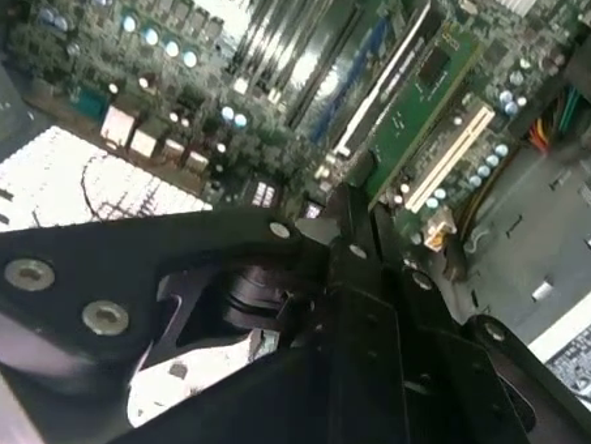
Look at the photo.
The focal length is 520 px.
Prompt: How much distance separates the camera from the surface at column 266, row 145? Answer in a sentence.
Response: From the viewpoint of this photo, the surface at column 266, row 145 is 36.7cm away.

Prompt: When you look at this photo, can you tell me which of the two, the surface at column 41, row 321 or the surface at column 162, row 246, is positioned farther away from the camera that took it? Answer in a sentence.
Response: Of the surface at column 41, row 321 and the surface at column 162, row 246, the more distant from the viewpoint is the surface at column 162, row 246.

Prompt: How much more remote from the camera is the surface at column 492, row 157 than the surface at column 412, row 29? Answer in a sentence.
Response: Depth-wise, the surface at column 492, row 157 exceeds the surface at column 412, row 29 by 9.1cm.

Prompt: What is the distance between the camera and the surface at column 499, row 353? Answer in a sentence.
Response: The surface at column 499, row 353 is at a depth of 10.8cm.

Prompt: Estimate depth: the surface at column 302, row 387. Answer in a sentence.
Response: The range from the camera to the surface at column 302, row 387 is 7.9cm.

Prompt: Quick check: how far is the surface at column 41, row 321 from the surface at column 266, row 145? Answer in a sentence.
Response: As the crow flies, the surface at column 41, row 321 to the surface at column 266, row 145 is 30.7cm.

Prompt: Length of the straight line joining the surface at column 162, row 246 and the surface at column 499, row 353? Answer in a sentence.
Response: The surface at column 162, row 246 and the surface at column 499, row 353 are 7.3cm apart.

